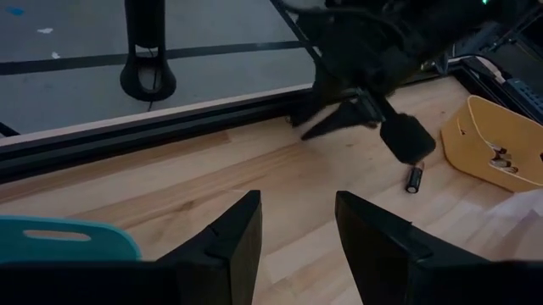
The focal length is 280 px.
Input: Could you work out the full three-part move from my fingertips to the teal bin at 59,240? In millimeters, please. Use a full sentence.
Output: In the tool frame, the teal bin at 59,240 is offset from the fingertips by 138 mm left, 49 mm down and 39 mm forward.
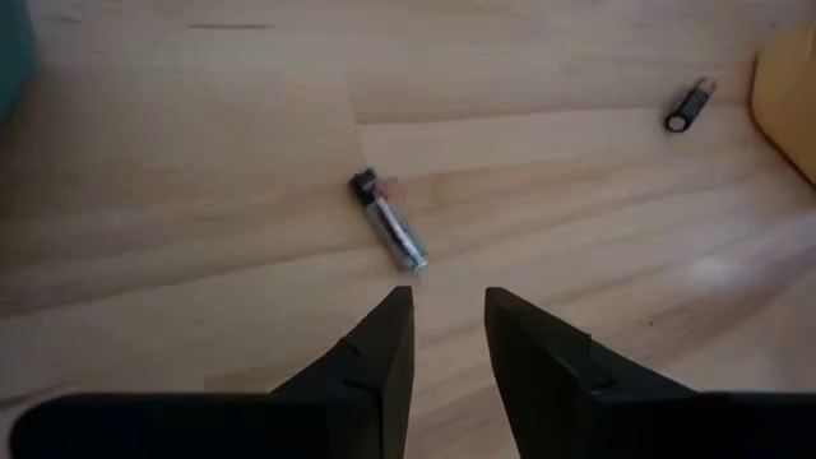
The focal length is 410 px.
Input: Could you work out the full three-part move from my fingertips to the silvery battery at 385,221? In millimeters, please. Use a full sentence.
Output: In the tool frame, the silvery battery at 385,221 is offset from the fingertips by 20 mm left, 5 mm up and 57 mm forward.
